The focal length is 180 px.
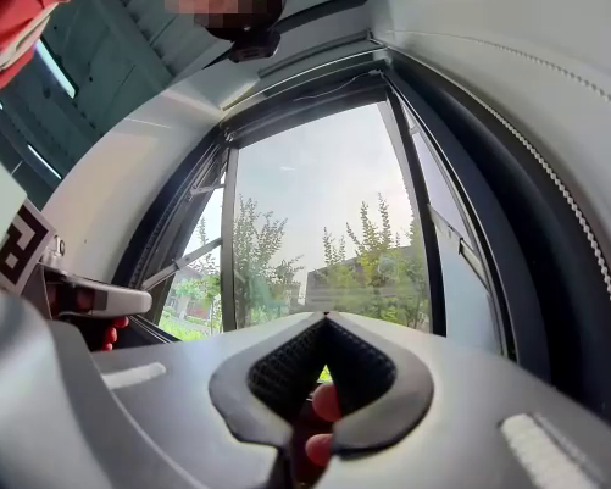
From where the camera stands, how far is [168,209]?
0.48m

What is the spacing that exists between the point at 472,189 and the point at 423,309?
13.80 inches

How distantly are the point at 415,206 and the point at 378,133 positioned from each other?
0.27 meters

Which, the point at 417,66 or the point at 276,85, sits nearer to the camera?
the point at 417,66

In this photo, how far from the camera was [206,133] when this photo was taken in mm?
635

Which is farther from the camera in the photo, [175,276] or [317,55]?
[317,55]

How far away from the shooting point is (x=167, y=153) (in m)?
0.49

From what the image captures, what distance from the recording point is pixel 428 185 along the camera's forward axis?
36.5 centimetres

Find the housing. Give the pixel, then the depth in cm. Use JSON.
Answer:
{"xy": [304, 61], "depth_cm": 81.9}

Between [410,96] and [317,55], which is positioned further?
[317,55]

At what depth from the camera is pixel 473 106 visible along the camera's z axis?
13.5 cm

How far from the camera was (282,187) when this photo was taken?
0.62m

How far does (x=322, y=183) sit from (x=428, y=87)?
0.39 m

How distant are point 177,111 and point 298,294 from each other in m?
0.76

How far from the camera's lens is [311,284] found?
1.782ft

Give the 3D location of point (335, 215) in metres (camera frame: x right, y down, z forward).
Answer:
(0.088, -0.085, 0.527)

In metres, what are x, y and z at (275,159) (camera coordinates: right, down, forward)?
(-0.119, -0.317, 0.649)

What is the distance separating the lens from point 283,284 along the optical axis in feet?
1.91
